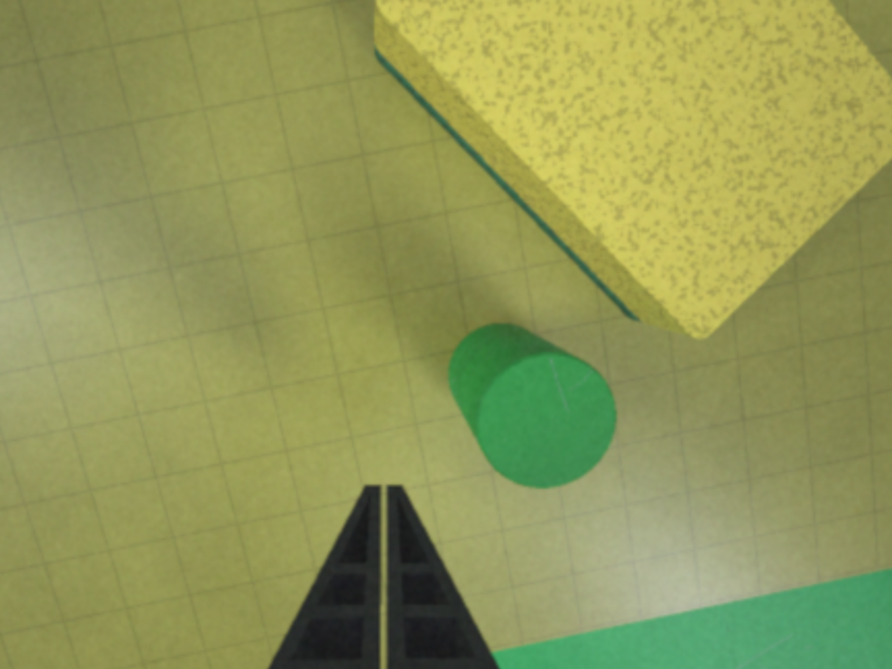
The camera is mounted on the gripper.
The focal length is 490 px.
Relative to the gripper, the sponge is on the right.
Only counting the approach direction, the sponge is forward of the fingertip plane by 0.3 in.
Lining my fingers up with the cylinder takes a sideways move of 1.1 in right.
